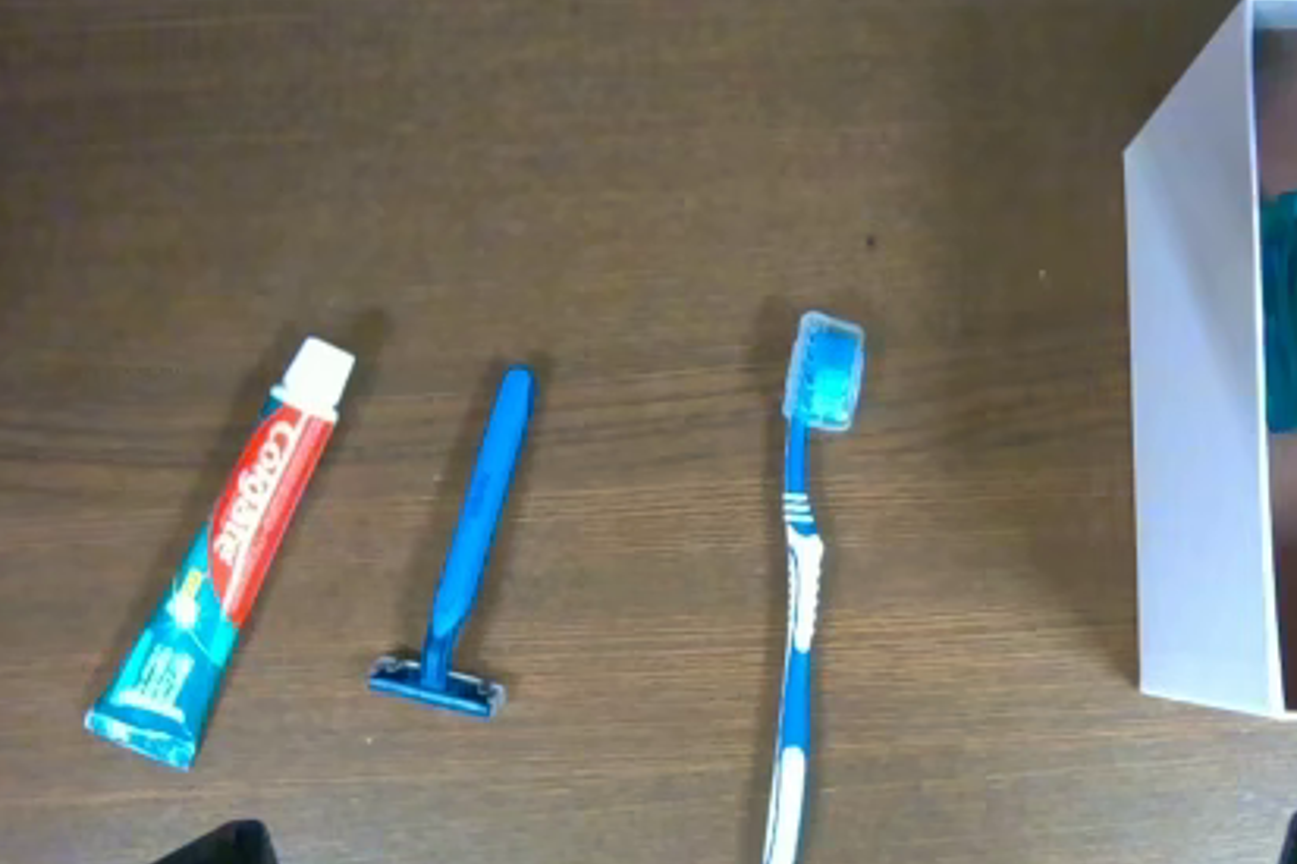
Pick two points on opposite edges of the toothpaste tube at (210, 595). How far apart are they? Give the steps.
True span ≈ 14.1 cm
Opposite edges: (134, 749), (335, 347)
Span in pixels = √((335 − 134)² + (749 − 347)²) = 449 px
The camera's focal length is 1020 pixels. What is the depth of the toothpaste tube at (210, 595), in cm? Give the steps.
Depth = focal length × true span / span in pixels = 1020 × 14.1 / 449 = 32.0 cm
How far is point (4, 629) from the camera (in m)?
0.33
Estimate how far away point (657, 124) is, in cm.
35.9
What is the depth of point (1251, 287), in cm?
26.1
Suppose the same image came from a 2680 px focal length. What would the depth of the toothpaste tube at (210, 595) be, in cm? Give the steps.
Depth = focal length × true span / span in pixels = 2680 × 14.1 / 449 = 84.2 cm
